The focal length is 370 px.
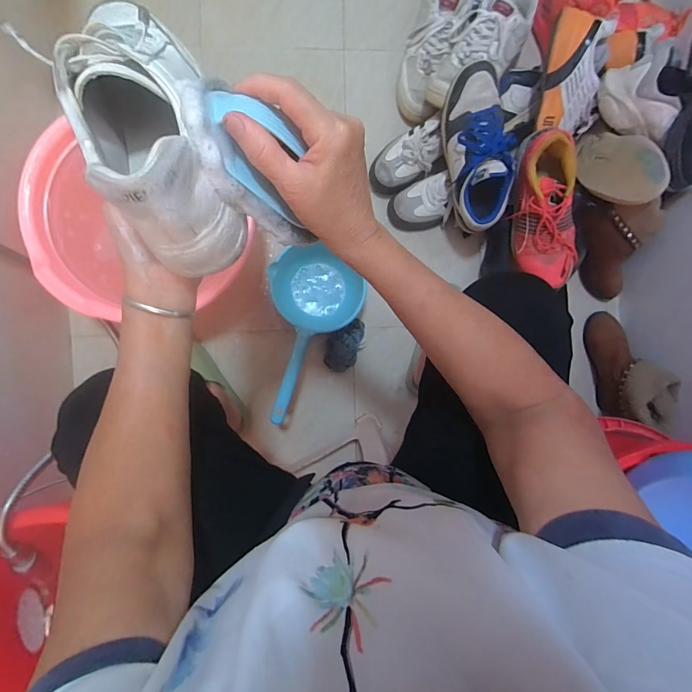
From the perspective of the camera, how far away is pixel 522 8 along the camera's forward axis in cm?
71.5

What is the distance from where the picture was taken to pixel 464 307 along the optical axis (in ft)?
0.969

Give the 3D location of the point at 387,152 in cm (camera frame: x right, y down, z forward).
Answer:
(8.8, -40.4, 76.3)

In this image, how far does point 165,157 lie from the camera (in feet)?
0.671

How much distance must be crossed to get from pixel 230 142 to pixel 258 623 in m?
0.306

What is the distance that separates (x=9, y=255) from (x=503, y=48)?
0.965 m

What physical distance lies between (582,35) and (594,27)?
0.085 feet

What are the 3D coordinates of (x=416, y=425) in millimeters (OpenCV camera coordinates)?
(91, 103, 473)

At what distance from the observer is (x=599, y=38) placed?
25.45 inches

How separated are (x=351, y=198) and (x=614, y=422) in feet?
2.375

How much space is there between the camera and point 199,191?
0.234 meters

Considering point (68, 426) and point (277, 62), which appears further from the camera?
point (277, 62)

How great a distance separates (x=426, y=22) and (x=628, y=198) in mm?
512

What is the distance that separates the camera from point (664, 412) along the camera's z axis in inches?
29.28

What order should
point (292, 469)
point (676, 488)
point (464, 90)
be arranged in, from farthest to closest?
1. point (292, 469)
2. point (464, 90)
3. point (676, 488)

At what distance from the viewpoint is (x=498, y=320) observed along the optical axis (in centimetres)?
30.3

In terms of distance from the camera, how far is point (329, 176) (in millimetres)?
243

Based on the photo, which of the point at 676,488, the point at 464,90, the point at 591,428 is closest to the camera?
the point at 591,428

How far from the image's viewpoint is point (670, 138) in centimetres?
66.0

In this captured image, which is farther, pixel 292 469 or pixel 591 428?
pixel 292 469

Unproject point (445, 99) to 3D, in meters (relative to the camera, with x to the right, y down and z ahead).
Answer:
(0.182, -0.450, 0.667)

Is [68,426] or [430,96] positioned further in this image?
[430,96]

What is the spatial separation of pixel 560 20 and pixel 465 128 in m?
0.234
